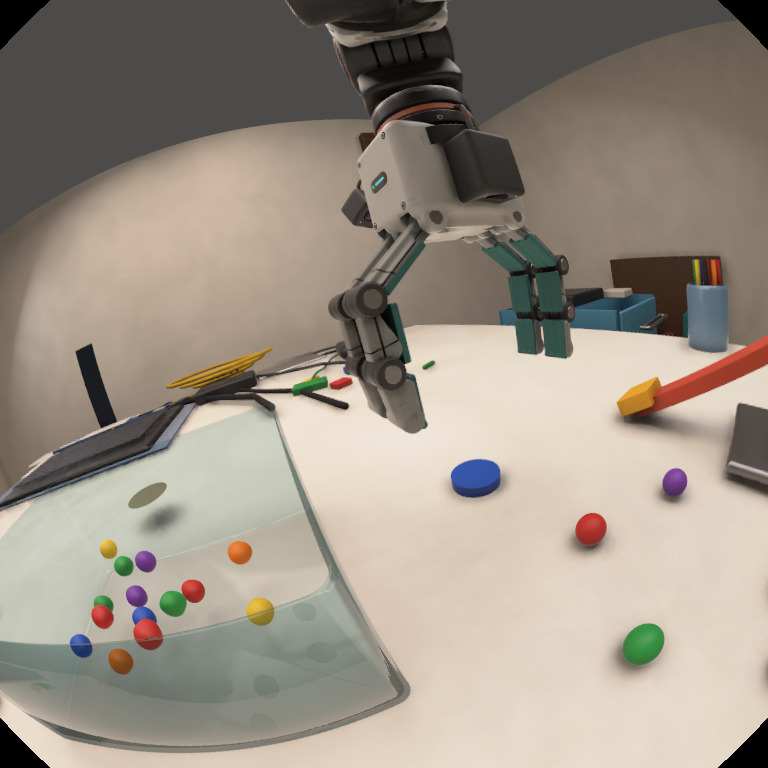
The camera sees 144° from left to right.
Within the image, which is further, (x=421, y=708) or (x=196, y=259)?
(x=196, y=259)

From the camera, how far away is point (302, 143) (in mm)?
1614

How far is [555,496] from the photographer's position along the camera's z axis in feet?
0.79

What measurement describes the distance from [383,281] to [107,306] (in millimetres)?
2119

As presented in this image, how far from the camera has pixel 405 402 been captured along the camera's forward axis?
141 mm

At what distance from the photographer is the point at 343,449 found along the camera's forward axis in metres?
0.45

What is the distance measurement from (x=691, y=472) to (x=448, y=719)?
298mm

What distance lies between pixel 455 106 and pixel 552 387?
462mm

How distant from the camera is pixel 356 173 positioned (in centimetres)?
181.5

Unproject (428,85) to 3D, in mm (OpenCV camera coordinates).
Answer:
(25, -164, 110)

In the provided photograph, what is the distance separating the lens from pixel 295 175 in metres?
1.65

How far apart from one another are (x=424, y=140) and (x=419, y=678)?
0.30 meters

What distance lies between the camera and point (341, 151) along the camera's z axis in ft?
5.69

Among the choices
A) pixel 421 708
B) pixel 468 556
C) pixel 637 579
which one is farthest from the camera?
pixel 468 556

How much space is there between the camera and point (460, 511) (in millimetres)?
264

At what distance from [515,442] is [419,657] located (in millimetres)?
274

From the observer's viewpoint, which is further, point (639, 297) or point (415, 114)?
point (639, 297)

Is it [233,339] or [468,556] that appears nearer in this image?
[468,556]

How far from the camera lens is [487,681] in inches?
4.23

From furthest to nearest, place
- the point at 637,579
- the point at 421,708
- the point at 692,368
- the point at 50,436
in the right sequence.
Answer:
1. the point at 50,436
2. the point at 692,368
3. the point at 637,579
4. the point at 421,708

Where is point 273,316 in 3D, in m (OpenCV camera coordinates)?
(-0.684, -0.418, 1.785)

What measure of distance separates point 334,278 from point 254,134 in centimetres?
123.2

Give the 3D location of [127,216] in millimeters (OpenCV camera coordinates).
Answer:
(-1617, -1056, 1242)
